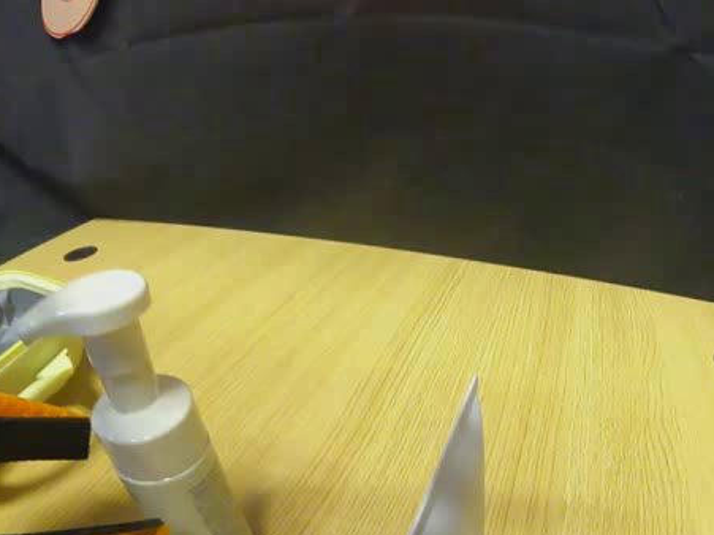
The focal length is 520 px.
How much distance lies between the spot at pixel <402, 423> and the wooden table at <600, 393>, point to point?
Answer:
15.6 centimetres
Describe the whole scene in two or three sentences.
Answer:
A light wood-grain tabletop stands in front of a dark fabric-like backdrop. On the left are a white pump bottle and a pale yellow container, with orange and black parts showing at the left edge. A white pointed object rises from the bottom of the view.
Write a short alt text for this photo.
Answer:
A white pump bottle on a light wooden table against a dark backdrop.
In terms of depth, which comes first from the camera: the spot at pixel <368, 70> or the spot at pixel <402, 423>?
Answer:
The spot at pixel <402, 423>
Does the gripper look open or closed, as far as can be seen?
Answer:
Unclear from this view
